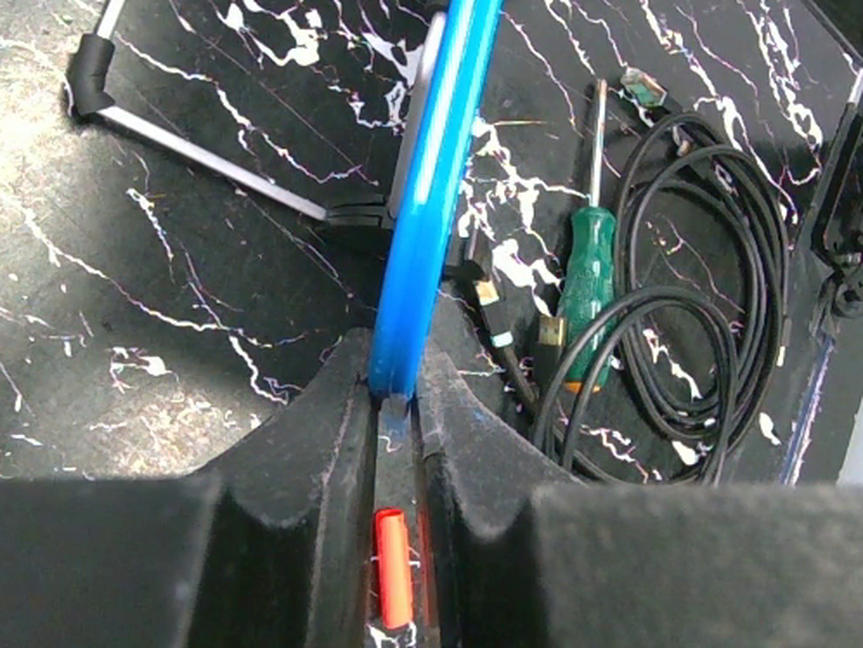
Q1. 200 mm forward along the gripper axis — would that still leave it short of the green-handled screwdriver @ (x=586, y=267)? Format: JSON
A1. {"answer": false}

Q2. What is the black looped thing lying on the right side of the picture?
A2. A coiled cable

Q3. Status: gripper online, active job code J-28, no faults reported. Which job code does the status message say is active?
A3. J-28

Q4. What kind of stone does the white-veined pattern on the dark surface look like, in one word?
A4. Marble

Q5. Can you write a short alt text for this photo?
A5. A gripper holds a shiny blue object above a dark tabletop scattered with a few items.

